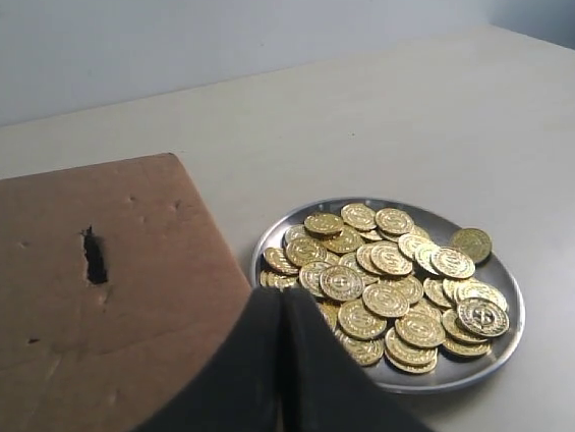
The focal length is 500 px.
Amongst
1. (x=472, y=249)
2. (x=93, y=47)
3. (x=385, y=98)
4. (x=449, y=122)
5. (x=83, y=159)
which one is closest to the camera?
(x=472, y=249)

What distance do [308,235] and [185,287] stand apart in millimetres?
207

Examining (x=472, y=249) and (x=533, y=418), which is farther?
(x=472, y=249)

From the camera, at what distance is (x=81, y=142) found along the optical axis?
1.849ft

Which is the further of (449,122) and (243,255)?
(449,122)

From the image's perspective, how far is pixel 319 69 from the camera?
2.555 feet

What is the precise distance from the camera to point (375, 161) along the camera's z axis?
0.558m

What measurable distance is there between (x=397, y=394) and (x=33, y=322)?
0.217m

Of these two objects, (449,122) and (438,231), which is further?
(449,122)

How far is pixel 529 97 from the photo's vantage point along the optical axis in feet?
2.364

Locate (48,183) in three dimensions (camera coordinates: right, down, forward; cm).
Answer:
(-14.4, -1.9, 30.2)

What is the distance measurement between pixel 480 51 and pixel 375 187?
20.13 inches

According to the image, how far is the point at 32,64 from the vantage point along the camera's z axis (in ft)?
1.859

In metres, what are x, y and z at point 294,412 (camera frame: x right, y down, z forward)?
(0.001, 0.032, 0.083)

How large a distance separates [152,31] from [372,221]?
38.6cm

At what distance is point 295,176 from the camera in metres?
0.526

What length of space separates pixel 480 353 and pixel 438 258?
0.302 ft

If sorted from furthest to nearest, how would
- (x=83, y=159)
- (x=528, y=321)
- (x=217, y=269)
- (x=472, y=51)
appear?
1. (x=472, y=51)
2. (x=83, y=159)
3. (x=528, y=321)
4. (x=217, y=269)

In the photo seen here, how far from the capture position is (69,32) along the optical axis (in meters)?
0.570

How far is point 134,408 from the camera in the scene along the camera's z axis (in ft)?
0.623

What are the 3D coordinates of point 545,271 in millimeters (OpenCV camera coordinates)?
(215, 46, 426)

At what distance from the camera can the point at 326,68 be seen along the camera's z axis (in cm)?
78.0

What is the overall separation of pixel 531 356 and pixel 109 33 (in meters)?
0.552
